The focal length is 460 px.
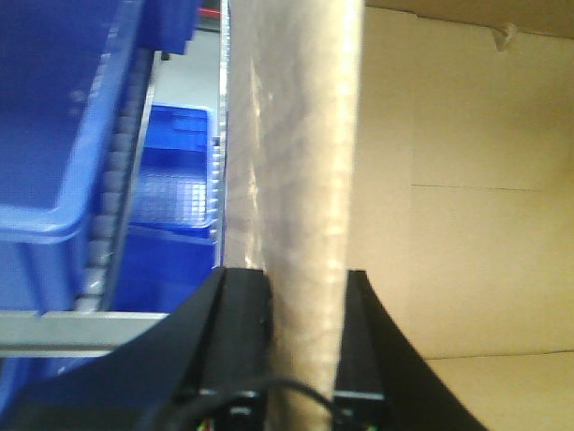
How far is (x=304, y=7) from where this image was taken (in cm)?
8.4

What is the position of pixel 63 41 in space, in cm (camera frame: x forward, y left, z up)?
(63.7, 31.1, 24.2)

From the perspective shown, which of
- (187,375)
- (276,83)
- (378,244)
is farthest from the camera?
(378,244)

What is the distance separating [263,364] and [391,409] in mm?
25

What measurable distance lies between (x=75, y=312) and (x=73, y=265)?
0.08 m

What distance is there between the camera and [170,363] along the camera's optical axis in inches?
2.90

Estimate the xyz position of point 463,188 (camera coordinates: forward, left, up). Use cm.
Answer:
(35.0, -13.2, 2.0)

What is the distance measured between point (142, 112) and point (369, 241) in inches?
17.09

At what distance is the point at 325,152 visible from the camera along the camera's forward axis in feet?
0.25

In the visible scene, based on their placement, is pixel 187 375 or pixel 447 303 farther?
pixel 447 303

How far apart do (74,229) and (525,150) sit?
0.35m

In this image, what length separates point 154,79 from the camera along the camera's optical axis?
0.69m

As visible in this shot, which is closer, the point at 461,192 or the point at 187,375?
the point at 187,375

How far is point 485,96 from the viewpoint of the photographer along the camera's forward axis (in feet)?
1.13

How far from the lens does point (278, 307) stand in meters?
0.10

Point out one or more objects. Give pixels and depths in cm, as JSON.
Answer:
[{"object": "box", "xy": [300, 160], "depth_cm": 8.6}]

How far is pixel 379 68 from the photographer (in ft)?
1.06

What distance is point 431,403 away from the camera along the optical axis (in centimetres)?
7.2
